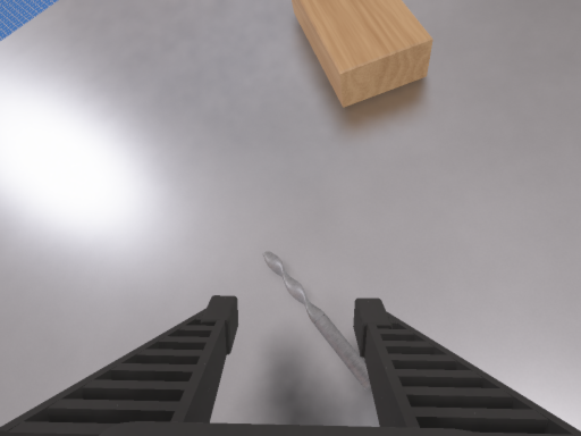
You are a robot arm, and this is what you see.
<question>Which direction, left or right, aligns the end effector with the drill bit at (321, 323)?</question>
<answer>Should be right.</answer>
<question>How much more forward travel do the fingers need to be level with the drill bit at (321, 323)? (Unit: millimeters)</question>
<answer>Around 26 millimeters to go.</answer>
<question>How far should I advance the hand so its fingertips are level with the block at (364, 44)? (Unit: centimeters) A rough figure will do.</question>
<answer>11 centimeters more.</answer>
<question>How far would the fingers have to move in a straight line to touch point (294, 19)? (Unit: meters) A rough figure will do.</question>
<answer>About 0.23 meters from point (294, 19).</answer>
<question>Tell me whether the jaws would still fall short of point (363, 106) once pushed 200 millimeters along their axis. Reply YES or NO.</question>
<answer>NO</answer>
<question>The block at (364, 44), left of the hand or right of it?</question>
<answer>Right, no doubt.</answer>
